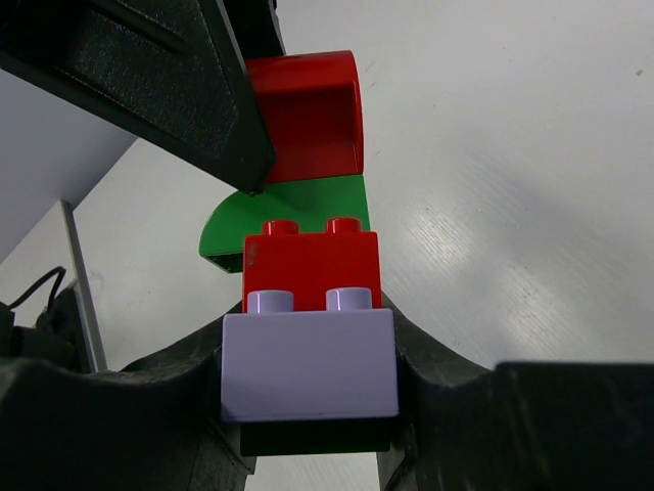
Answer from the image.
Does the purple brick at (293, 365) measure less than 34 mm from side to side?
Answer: Yes
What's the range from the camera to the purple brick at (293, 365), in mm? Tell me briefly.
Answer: Measured from the camera, the purple brick at (293, 365) is 80 mm away.
